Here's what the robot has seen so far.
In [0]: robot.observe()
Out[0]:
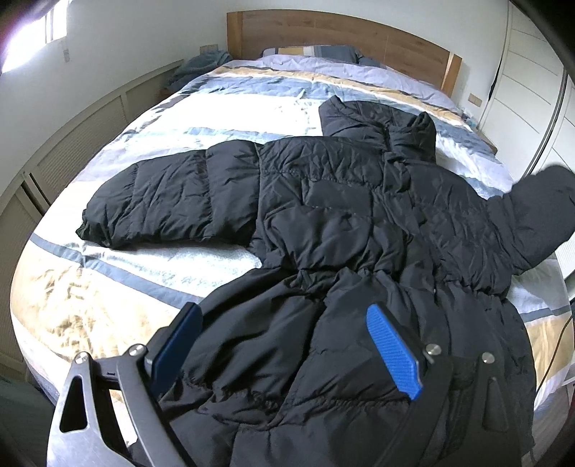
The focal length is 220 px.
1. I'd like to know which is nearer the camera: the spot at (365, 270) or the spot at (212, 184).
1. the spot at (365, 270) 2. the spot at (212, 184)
1
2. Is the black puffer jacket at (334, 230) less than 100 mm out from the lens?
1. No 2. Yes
1
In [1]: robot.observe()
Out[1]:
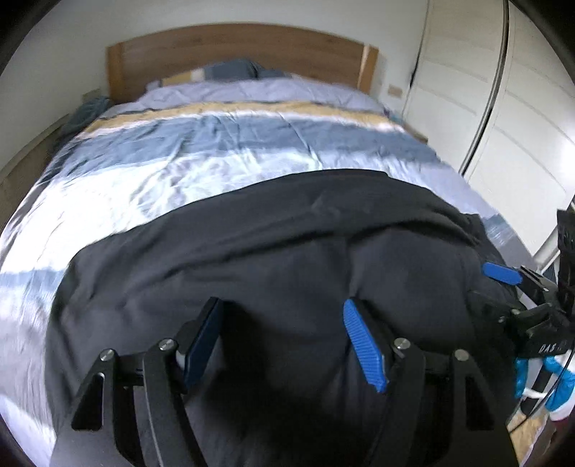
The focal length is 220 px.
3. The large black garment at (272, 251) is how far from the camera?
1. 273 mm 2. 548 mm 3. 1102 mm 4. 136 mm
4
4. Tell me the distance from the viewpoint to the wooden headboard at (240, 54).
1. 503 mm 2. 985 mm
2
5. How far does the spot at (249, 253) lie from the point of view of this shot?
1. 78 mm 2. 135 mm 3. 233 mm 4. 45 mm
2
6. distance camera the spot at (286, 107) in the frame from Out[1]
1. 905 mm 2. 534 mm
1
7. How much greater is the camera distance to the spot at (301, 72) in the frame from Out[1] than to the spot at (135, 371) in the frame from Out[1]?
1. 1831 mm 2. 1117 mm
2
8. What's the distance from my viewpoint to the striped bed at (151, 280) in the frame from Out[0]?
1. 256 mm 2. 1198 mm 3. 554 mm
1
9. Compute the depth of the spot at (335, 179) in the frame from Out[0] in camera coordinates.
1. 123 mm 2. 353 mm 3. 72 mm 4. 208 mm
2
